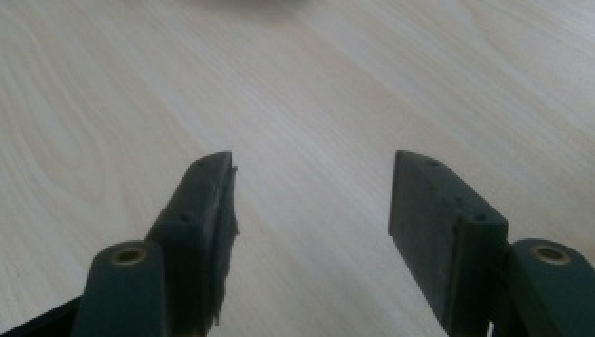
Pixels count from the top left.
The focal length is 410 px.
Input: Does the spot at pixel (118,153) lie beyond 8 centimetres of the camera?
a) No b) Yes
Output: b
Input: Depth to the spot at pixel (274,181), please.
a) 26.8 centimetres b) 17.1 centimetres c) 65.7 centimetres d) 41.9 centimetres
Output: b
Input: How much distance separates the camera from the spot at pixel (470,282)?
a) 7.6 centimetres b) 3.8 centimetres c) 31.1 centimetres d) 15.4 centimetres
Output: a
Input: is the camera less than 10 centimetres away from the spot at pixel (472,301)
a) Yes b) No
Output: a
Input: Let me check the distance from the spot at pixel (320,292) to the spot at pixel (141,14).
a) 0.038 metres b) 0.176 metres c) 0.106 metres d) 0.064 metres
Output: b
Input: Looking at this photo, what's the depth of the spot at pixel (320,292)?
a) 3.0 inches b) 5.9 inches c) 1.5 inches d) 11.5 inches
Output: b
